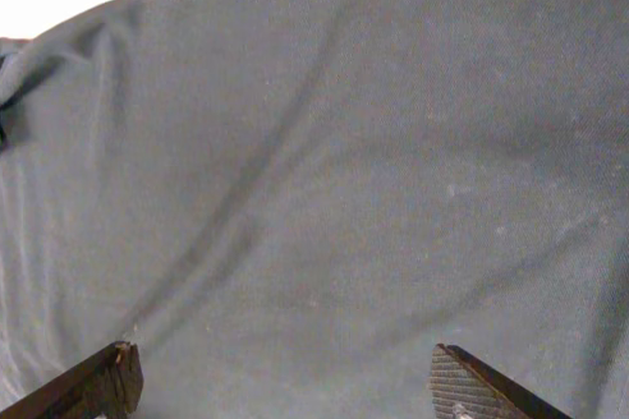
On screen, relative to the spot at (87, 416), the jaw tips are higher.
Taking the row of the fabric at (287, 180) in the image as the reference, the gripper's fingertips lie below it.
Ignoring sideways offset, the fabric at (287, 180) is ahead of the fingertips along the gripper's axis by 125 millimeters.
